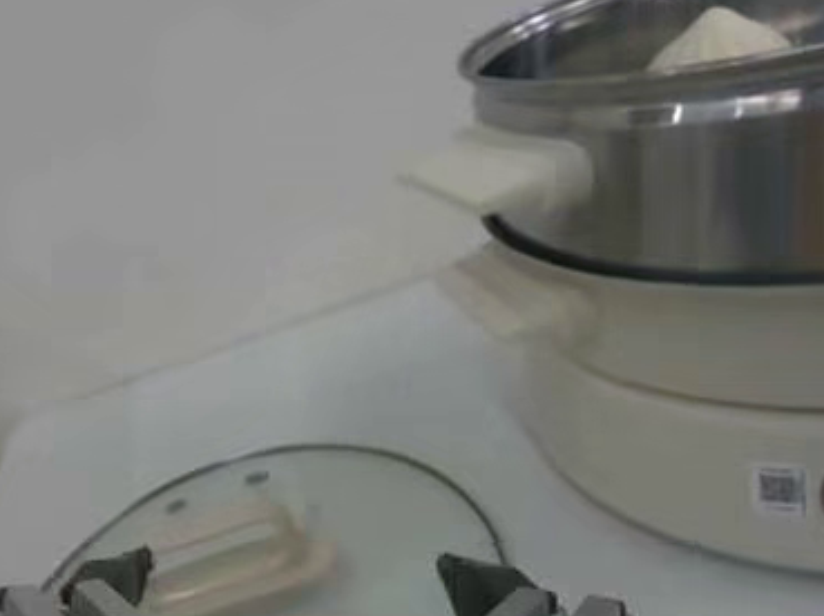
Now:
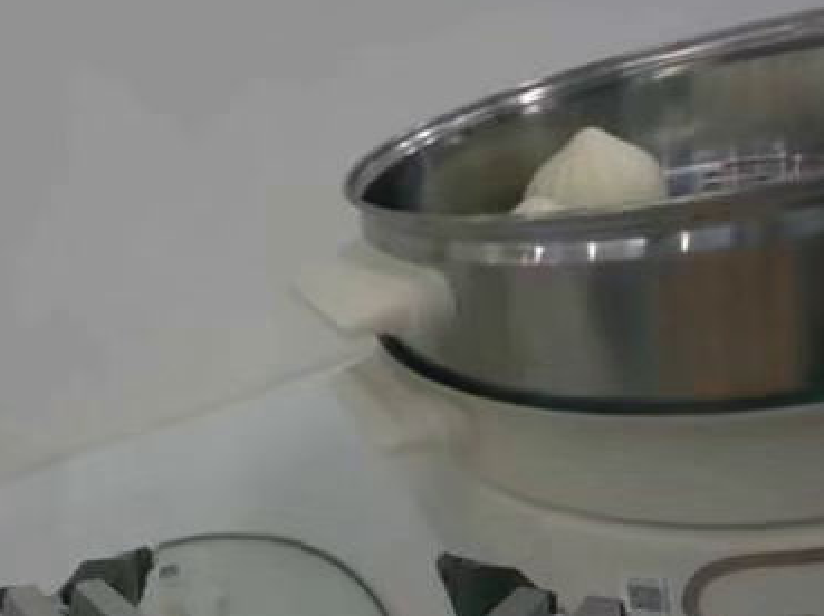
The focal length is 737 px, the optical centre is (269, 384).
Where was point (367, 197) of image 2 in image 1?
[483, 73]
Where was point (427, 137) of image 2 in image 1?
[542, 21]
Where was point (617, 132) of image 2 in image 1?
[745, 13]
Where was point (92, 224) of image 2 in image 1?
[169, 137]
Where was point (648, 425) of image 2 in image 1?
[804, 296]
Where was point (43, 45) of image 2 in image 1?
out of view
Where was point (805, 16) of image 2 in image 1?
out of view
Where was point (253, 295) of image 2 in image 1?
[330, 213]
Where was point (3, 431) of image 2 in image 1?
[78, 352]
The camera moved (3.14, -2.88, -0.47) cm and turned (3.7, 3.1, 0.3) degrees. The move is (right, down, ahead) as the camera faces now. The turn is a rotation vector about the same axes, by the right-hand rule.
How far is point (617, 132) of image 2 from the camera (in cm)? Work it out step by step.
In image 1: (745, 13)
Lens distortion: small
With the camera's turn undone = (745, 13) rotated by (-3.7, -3.1, -0.3) degrees = (676, 79)
Shift in x = 676 − 617 = 59 px
Pixels from centre = 676 − 269 = 407 px
Depth = (focal length × move right − pixels from centre × move ahead) ÷ shift = (737 × 3.14 − 407 × (-0.47)) ÷ 59 = (2314.18 − (-191.29)) ÷ 59 = 2505.47 ÷ 59 = 42.5 cm
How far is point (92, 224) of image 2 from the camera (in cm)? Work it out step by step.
In image 1: (169, 137)
Lens distortion: small
With the camera's turn undone = (169, 137) rotated by (-3.7, -3.1, -0.3) degrees = (129, 188)
Shift in x = 129 − 92 = 37 px
Pixels from centre = 129 − 269 = -140 px
Depth = (focal length × move right − pixels from centre × move ahead) ÷ shift = (737 × 3.14 − (-140) × (-0.47)) ÷ 37 = (2314.18 − 65.8) ÷ 37 = 2248.38 ÷ 37 = 60.8 cm
